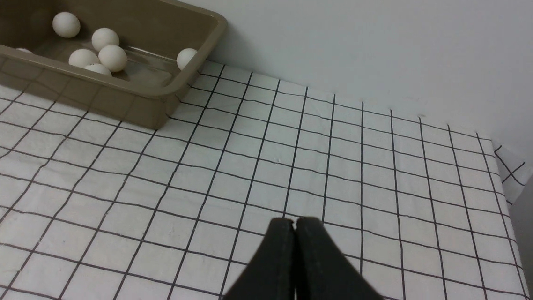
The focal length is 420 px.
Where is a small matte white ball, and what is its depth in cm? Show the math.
Location: (66, 24)
Opposite edges: (66, 12), (66, 37)
Apparent size = 37 − 12 = 25 px
Actual size ≈ 3.9 cm
Depth = focal length × actual size ÷ apparent size = 420 × 3.9 ÷ 25 = 65.5 cm
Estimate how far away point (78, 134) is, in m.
0.548
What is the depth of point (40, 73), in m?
0.535
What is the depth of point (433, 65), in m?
0.641
